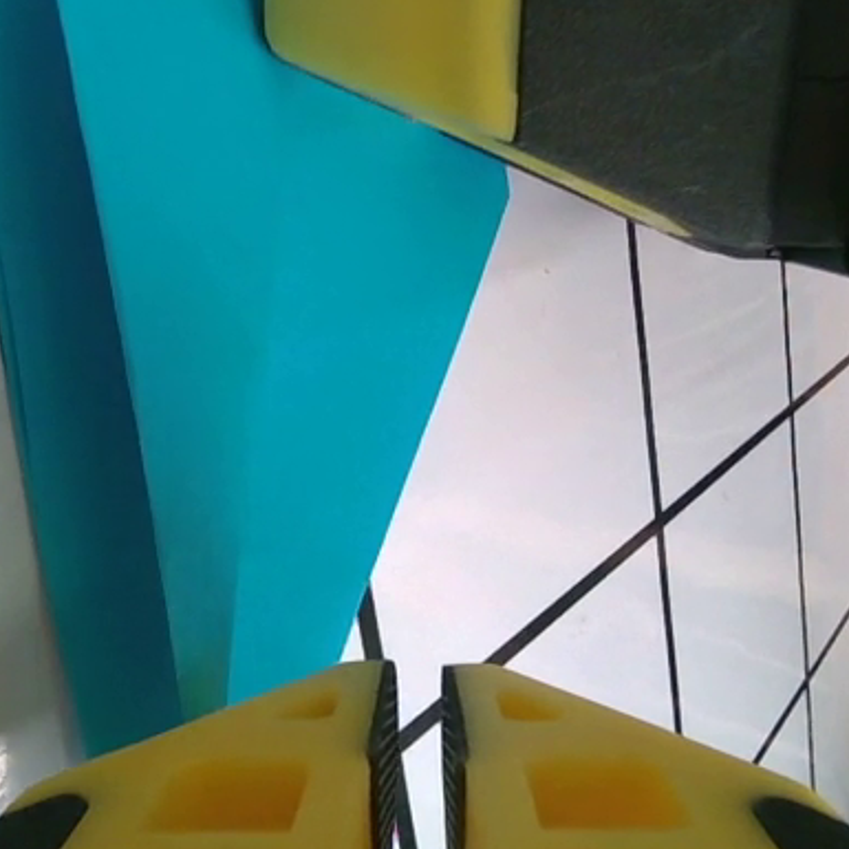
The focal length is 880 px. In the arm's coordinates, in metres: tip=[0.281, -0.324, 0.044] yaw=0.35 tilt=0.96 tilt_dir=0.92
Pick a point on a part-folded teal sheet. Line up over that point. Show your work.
Part-folded teal sheet: pixel (296, 234)
Where the gripper would land: (228, 642)
Offset right in the picture: about 0.010 m
Offset up in the picture: about 0.055 m
Picture right, in the arm's axes = (cos(yaw), sin(yaw)) = (cos(0.35), sin(0.35)) = (0.939, 0.343)
Picture up, in the arm's axes = (-sin(yaw), cos(yaw)) = (-0.343, 0.939)
Move = offset right * picture right + offset up * picture up = 0.010 * (0.939, 0.343) + 0.055 * (-0.343, 0.939) = (-0.009, 0.055) m
New position = tip + move = (0.281, -0.324) + (-0.009, 0.055) = (0.272, -0.269) m
Distance to move = sqrt((-0.009)^2 + 0.055^2) = 0.056 m
Lined up to begin with (within 0.02 m)? 0.056 >= 0.02, so no
